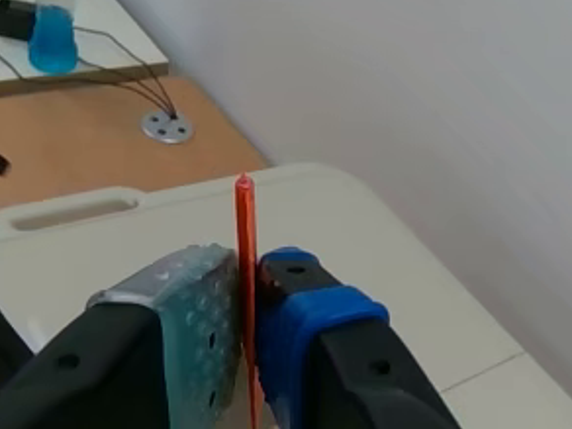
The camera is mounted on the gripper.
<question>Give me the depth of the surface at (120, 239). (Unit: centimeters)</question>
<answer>Around 60.6 cm.</answer>
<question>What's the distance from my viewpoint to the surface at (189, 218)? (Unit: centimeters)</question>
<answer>It's about 64.2 cm away.</answer>
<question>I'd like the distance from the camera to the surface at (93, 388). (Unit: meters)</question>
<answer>That's 0.085 m.</answer>
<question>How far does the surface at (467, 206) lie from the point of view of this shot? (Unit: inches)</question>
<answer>The camera is 32.2 in from the surface at (467, 206).</answer>
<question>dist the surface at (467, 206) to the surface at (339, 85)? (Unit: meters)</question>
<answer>I get 0.232 m.</answer>
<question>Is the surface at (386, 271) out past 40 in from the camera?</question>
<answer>no</answer>
